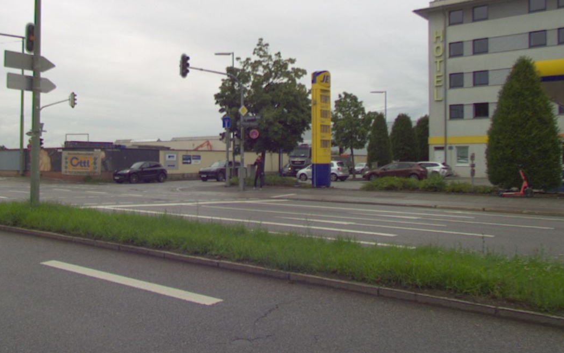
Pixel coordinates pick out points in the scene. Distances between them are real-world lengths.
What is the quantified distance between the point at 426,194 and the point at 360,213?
8.64 meters

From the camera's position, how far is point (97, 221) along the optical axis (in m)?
8.96

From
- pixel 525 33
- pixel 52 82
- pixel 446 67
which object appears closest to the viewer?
pixel 52 82

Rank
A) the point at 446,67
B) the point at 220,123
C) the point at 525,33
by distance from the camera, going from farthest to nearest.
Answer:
the point at 446,67
the point at 525,33
the point at 220,123

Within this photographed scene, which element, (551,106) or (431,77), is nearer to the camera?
(551,106)

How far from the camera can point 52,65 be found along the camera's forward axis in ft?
37.0

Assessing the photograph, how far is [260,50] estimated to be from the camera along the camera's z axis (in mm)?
31931

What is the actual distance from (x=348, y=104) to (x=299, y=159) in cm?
1132

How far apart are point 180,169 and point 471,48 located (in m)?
27.3

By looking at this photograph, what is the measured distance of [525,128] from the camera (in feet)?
76.1

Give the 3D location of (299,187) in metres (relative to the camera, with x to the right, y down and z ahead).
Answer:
(0.80, 0.53, 29.02)

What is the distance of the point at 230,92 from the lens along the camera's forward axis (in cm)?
3055

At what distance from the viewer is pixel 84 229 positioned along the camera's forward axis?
8.69 metres

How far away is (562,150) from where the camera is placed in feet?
77.4

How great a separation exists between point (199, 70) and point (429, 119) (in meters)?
40.0

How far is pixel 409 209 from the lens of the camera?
59.9 ft

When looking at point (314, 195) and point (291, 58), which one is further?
point (291, 58)

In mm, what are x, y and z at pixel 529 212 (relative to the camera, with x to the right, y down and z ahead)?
(7394, 1034, 18334)

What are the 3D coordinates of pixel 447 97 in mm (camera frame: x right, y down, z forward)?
(14338, -6895, 51319)

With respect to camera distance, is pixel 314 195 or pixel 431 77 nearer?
pixel 314 195

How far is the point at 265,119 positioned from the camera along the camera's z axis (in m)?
29.2

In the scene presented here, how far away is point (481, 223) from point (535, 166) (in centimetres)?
1046

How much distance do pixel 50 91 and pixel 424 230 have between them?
326 inches
